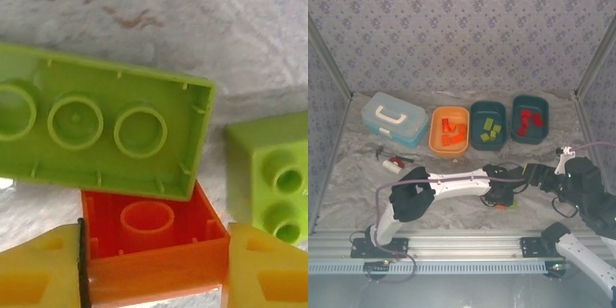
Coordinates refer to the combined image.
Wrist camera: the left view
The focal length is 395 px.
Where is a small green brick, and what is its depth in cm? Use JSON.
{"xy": [297, 177], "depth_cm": 10.1}
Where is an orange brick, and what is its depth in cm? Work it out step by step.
Pixel: (151, 227)
Opposite edges: (154, 199), (162, 299)
Apparent size = sqrt((162 - 154)**2 + (299 - 199)**2) = 100 px
True size ~ 2.2 cm
Distance = focal length * true size / apparent size = 395 * 2.2 / 100 = 8.7 cm
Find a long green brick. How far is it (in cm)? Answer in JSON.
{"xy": [71, 121], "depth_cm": 9.0}
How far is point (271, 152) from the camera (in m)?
0.103
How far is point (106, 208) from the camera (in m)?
0.092
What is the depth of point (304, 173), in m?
0.100
